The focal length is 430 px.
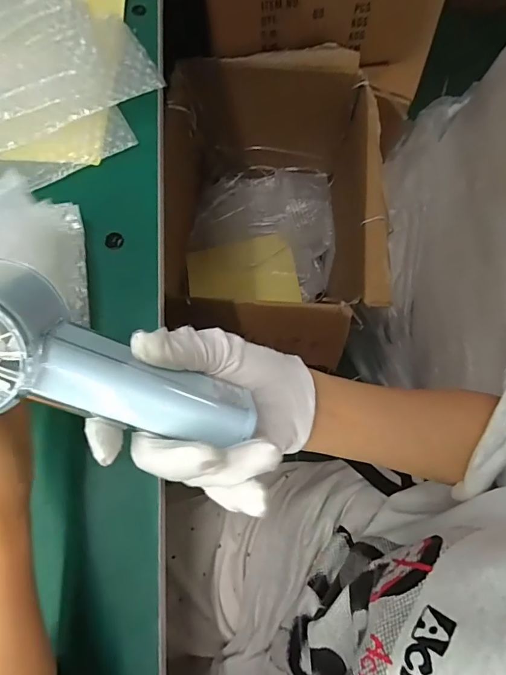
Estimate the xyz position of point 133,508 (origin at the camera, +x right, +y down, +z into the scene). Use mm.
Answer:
(-83, 120, 303)

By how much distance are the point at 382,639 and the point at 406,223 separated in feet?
2.800

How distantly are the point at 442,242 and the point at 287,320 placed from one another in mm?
378

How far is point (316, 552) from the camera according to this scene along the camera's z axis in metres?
0.423

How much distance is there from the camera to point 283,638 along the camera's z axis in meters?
0.390

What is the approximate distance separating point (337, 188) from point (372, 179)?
278mm

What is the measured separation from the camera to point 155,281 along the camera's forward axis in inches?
13.83

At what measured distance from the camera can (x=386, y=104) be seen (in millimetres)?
798

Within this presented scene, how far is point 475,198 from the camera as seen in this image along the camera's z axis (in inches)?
30.62

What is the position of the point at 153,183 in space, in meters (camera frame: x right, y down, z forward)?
(-0.087, -0.134, 0.376)

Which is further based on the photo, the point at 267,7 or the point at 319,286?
the point at 319,286

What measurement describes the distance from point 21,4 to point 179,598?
0.553 m

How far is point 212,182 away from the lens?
110.9 cm

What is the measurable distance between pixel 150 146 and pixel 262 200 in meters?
0.762

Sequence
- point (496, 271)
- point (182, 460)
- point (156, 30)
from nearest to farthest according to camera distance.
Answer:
point (182, 460) < point (156, 30) < point (496, 271)

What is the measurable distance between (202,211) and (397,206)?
18.44 inches

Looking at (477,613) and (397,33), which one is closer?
(477,613)

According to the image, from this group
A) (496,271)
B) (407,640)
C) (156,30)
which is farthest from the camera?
(496,271)

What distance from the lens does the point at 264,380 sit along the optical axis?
0.238 meters

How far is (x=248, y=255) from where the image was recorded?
1.024 m

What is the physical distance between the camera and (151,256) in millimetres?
357

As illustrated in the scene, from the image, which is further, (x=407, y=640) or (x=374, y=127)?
(x=374, y=127)

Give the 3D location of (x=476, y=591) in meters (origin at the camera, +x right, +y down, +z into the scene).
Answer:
(0.101, 0.115, 0.196)
